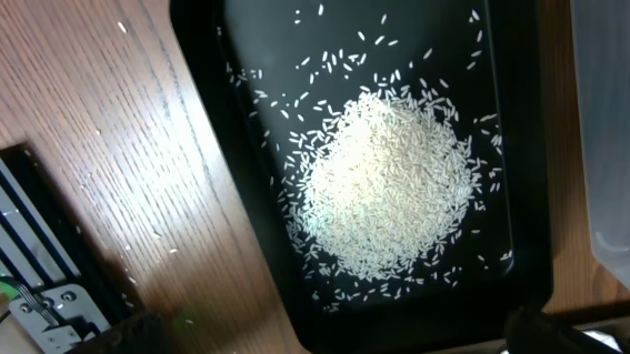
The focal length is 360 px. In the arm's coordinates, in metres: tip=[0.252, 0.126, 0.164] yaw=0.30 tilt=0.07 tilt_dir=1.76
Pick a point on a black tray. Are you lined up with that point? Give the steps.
Black tray: pixel (238, 33)
Going straight down, the gripper lands at: (330, 156)
Error right in the picture: about -0.058 m
Error up in the picture: about 0.079 m
Picture right, in the arm's axes = (cos(yaw), sin(yaw)) = (cos(0.30), sin(0.30)) = (0.955, 0.296)
Picture up, in the arm's axes = (-sin(yaw), cos(yaw)) = (-0.296, 0.955)
Move = error right * picture right + error up * picture up = -0.058 * (0.955, 0.296) + 0.079 * (-0.296, 0.955) = (-0.079, 0.058) m
Target = tip + move = (0.252, 0.126) + (-0.079, 0.058) = (0.173, 0.184) m
Length of the move = sqrt((-0.079)^2 + 0.058^2) = 0.098 m
Lined up (within 0.02 m)? 0.098 >= 0.02, so no
